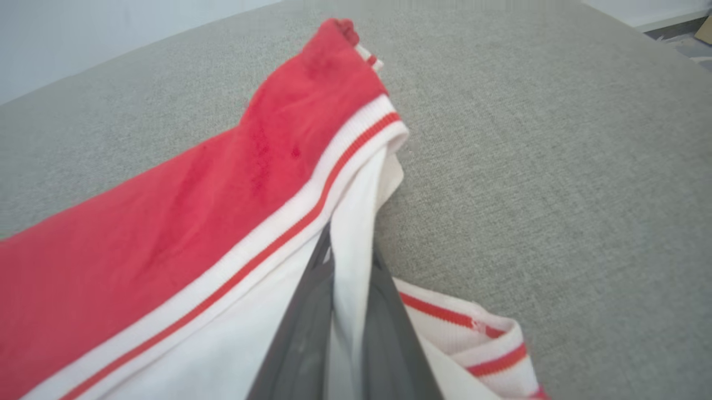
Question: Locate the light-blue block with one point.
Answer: Light-blue block not visible

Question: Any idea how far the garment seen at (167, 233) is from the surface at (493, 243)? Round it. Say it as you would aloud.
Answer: Fourteen centimetres

